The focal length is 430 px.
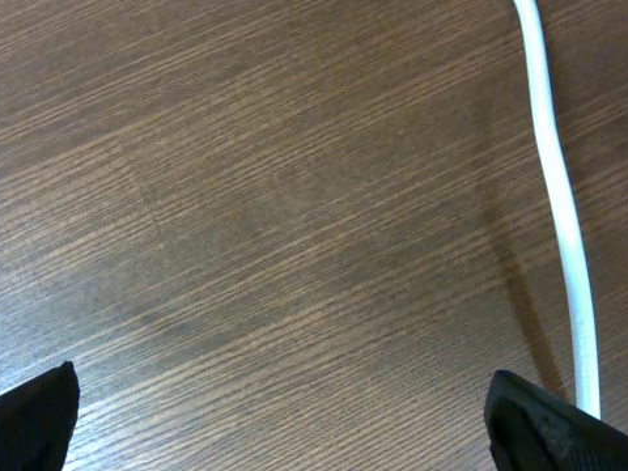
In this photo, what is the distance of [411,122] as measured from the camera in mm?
204

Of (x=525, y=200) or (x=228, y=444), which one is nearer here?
(x=228, y=444)

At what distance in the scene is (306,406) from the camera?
7.08 inches

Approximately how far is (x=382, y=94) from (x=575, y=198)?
9.8cm

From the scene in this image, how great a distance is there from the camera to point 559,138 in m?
0.20

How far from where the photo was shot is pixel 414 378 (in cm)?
18.3

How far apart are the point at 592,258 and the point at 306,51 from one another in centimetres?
16.1

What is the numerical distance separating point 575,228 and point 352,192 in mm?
97

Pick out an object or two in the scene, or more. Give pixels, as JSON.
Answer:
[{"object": "white cord", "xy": [560, 224]}]

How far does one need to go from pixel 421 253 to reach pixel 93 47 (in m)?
0.19

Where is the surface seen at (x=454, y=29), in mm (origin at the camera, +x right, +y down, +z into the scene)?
(68, -101, 212)

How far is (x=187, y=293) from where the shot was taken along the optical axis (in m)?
0.19

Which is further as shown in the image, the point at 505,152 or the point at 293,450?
the point at 505,152

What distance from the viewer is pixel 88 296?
7.34 inches

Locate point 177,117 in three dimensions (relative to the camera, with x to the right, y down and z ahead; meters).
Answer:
(-0.067, -0.058, 0.203)

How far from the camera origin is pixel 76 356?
182 millimetres

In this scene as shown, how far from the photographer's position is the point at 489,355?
185 mm
